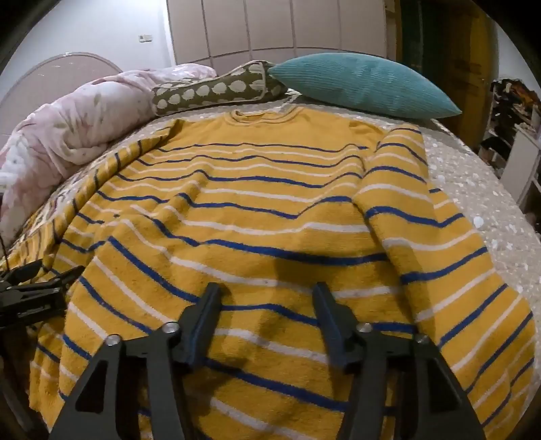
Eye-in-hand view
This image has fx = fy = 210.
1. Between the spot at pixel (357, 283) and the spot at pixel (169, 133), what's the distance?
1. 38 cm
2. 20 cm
1.
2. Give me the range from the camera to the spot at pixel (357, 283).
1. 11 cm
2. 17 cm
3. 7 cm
1.
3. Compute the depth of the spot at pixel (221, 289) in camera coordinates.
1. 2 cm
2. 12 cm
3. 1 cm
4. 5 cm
2.
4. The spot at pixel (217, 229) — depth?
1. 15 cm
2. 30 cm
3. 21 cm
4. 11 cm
1.
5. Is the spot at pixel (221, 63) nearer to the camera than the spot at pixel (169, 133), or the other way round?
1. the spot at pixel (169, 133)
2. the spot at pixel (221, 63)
1.
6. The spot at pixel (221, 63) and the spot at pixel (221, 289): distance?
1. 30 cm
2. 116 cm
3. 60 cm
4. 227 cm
4.
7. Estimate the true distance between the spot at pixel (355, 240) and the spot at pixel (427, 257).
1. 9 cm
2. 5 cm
2.
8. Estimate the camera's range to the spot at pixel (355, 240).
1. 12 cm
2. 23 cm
1.
